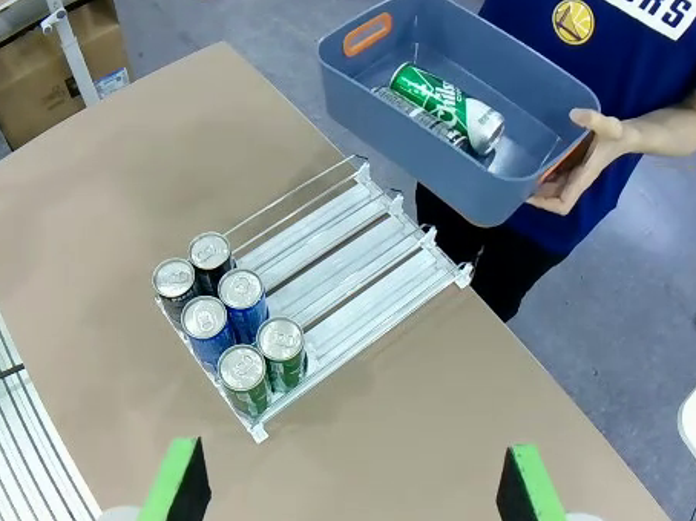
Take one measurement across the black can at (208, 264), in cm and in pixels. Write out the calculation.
True size ≈ 4.4 cm
Edge pixels: (196, 268), (231, 257)
Size in the image = √((231 - 196)² + (268 - 257)²) = 37 px
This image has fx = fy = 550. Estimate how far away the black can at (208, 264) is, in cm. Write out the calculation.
Depth = focal length × true size / size in the image = 550 × 4.4 / 37 = 65.4 cm
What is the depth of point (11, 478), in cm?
75.4
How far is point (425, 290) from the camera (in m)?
0.78
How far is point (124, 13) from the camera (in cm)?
227.0
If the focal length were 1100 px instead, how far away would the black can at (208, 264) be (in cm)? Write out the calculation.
Depth = focal length × true size / size in the image = 1100 × 4.4 / 37 = 130.8 cm
